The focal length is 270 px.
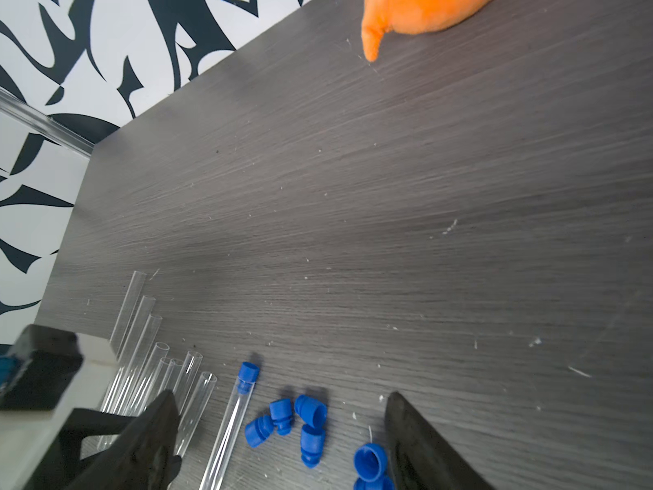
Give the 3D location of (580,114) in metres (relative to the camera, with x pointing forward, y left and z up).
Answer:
(0.184, -0.147, 0.071)

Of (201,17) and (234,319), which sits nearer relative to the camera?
(234,319)

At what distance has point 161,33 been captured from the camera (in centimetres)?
42.5

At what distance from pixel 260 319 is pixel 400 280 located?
12.6 cm

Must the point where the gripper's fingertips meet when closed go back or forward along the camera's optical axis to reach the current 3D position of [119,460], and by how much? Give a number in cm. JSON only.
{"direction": "back", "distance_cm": 4.0}

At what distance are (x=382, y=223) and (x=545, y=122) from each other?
0.366 ft

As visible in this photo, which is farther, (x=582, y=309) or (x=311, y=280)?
(x=311, y=280)

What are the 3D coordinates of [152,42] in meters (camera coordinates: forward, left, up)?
(0.438, 0.301, 0.327)

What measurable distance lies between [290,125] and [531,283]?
255mm

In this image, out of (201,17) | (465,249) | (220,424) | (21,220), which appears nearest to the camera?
(465,249)

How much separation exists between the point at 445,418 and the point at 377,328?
5.8 cm

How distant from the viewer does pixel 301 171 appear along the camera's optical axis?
278mm

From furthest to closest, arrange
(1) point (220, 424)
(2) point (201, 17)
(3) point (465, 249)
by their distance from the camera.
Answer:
(2) point (201, 17)
(1) point (220, 424)
(3) point (465, 249)

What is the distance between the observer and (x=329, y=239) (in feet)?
0.78

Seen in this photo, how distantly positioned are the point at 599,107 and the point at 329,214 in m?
0.17

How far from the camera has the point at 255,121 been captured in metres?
0.35

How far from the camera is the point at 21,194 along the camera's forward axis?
54.2 centimetres

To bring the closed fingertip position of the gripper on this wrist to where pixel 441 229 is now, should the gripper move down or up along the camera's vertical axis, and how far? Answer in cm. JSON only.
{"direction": "up", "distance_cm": 6.1}

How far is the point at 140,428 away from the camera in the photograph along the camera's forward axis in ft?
0.20

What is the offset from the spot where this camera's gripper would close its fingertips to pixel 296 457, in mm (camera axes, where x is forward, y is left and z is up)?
(100, 9, -91)

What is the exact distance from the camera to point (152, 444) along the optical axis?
0.207ft

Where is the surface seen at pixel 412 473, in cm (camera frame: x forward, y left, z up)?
(8.2, -2.4, -6.1)

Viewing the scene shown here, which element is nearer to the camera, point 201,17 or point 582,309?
point 582,309

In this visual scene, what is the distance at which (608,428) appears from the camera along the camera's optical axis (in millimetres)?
139

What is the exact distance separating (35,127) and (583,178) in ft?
3.13

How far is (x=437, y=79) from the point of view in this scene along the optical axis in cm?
23.7

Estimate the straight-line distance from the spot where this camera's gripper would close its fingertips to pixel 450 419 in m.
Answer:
0.11
